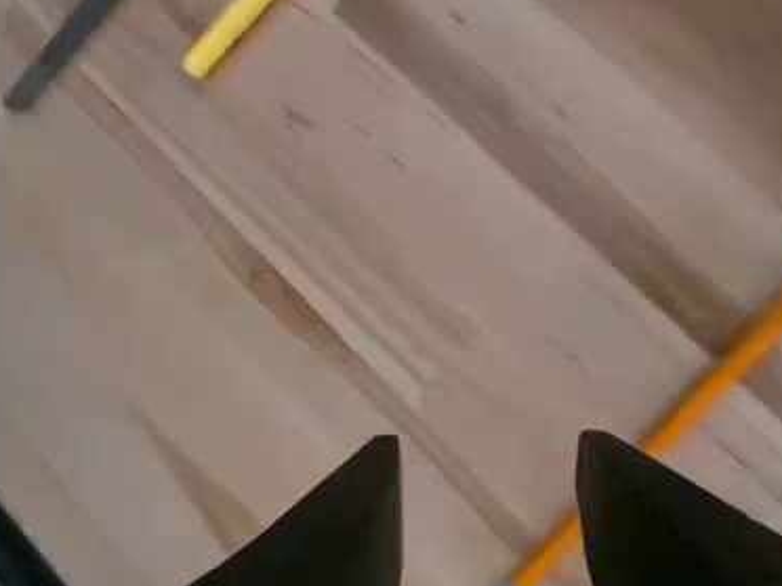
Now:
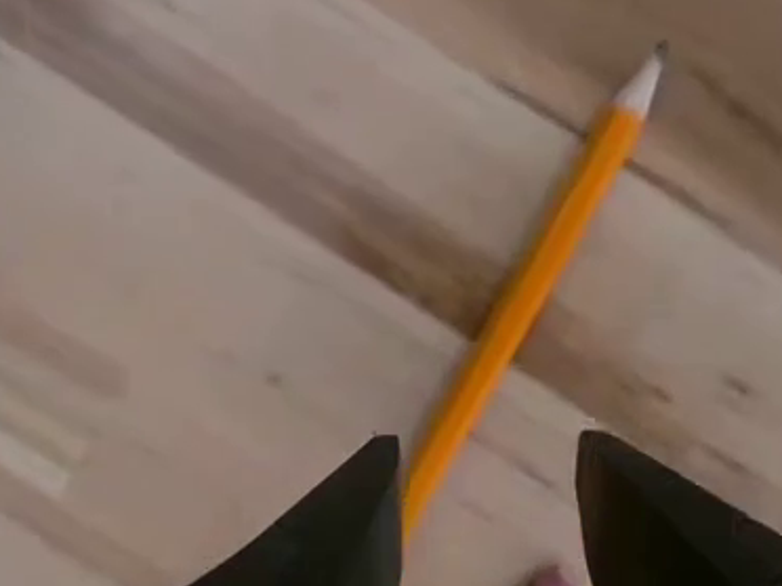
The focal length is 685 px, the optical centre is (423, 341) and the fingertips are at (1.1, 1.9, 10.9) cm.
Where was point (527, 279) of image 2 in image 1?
[761, 328]
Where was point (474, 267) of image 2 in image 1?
[726, 313]
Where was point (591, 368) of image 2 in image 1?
out of view
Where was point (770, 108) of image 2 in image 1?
out of view
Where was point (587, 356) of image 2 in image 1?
out of view
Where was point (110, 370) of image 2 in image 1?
[465, 329]
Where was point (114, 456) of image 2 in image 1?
[454, 384]
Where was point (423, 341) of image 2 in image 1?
[681, 355]
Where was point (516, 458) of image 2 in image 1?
[726, 446]
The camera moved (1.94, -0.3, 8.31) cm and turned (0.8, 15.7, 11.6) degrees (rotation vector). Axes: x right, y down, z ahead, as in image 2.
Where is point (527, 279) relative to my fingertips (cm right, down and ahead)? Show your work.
Match in image 1: (761, 328)
Lens distortion: small, but the point shifts too little to triangulate reliably
Depth ≈ 13.1 cm
Right of the camera = (x - centre x) * depth / focal length = (527 - 423) * 13.1 / 685 = 2.0 cm
Down from the camera = (y - centre y) * depth / focal length = (279 - 341) * 13.1 / 685 = -1.2 cm
From the fingertips = (right, down, depth) - fingertips = (2.0, -1.2, 13.1) - (1.1, 1.9, 10.9) = (0.9, -3.1, 2.2) cm
Between the fingers? no
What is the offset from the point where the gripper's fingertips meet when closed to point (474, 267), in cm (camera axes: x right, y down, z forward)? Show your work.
Match in image 1: (726, 313)
Lens distortion: small, but the point shifts too little to triangulate reliably
Depth ≈ 13.6 cm
Right of the camera = (x - centre x) * depth / focal length = (474 - 423) * 13.6 / 685 = 1.0 cm
Down from the camera = (y - centre y) * depth / focal length = (267 - 341) * 13.6 / 685 = -1.5 cm
From the fingertips = (right, down, depth) - fingertips = (1.0, -1.5, 13.6) - (1.1, 1.9, 10.9) = (-0.1, -3.4, 2.7) cm
Between the fingers? no
